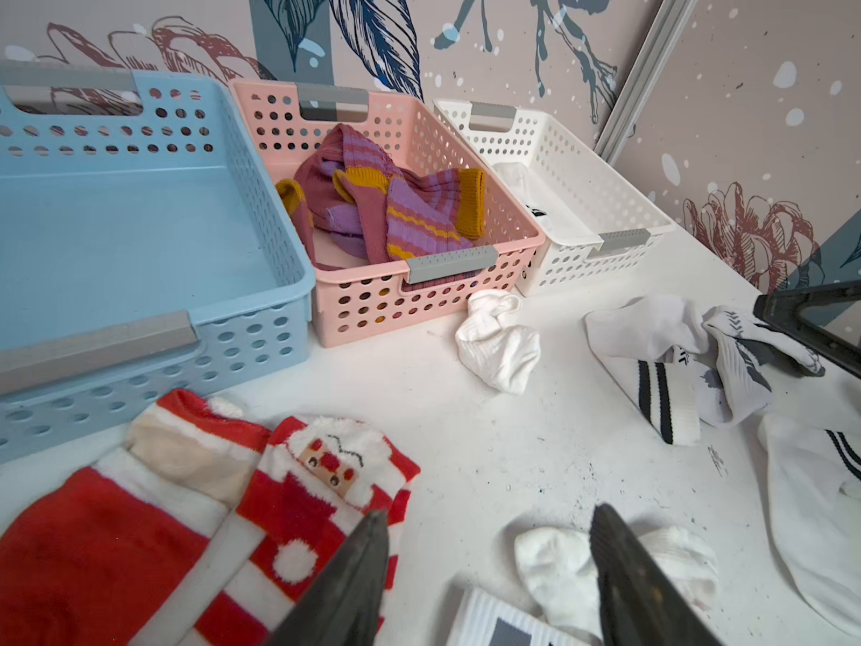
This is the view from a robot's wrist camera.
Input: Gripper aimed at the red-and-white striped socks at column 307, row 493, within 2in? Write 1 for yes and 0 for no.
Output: 0
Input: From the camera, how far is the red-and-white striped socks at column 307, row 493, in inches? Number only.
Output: 7.9
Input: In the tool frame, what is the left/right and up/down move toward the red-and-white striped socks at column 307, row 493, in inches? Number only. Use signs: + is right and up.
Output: (-3.9, -3.3)
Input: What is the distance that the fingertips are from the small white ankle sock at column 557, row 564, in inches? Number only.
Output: 6.1
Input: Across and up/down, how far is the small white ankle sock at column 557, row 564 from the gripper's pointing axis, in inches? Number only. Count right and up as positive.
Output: (1.7, -5.2)
